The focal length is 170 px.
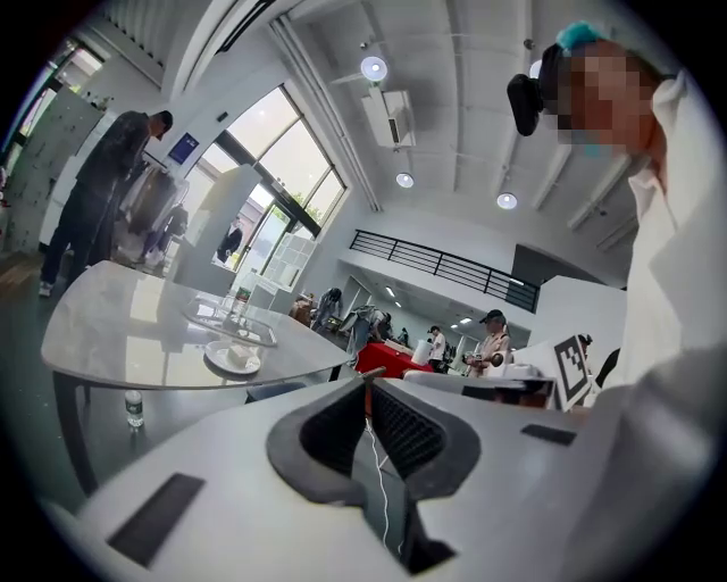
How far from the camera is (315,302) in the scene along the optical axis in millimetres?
4573

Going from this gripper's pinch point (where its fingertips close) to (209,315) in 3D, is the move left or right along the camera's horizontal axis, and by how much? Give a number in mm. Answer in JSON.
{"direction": "left", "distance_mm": 604}

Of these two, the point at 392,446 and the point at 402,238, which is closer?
the point at 392,446

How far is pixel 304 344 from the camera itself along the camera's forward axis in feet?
2.677

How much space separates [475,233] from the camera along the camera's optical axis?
4.659 metres

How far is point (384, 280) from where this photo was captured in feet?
18.796

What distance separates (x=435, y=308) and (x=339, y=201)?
4859 millimetres

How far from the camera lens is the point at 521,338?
419.6 cm

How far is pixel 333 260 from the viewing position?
210.60 inches

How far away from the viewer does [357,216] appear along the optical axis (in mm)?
5658

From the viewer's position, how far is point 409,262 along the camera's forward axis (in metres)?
4.993

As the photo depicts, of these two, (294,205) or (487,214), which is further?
(487,214)

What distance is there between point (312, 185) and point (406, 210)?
10.451 ft

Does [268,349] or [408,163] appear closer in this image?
[268,349]

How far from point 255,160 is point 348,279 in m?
4.557

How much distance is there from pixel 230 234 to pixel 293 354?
3.757 metres

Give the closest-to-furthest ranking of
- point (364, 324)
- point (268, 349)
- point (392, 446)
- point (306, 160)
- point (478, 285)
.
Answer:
point (392, 446) < point (268, 349) < point (364, 324) < point (306, 160) < point (478, 285)

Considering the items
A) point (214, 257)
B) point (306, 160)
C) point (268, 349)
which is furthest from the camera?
point (306, 160)

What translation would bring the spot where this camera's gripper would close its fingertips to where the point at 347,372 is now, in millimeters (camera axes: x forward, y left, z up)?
(2770, 337, -1408)

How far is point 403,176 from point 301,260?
3.754 metres

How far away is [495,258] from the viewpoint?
427.2cm

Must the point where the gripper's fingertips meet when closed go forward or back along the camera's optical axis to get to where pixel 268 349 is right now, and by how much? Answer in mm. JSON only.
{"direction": "forward", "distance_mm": 456}

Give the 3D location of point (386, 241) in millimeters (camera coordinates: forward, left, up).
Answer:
(5419, -695, 1603)

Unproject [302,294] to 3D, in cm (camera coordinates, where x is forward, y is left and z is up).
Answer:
(441.8, 167.6, -11.5)

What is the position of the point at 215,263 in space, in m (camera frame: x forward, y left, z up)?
(1.596, 1.738, 0.320)

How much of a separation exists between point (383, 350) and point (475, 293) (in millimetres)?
3739

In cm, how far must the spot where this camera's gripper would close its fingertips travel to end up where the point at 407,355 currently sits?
200.5
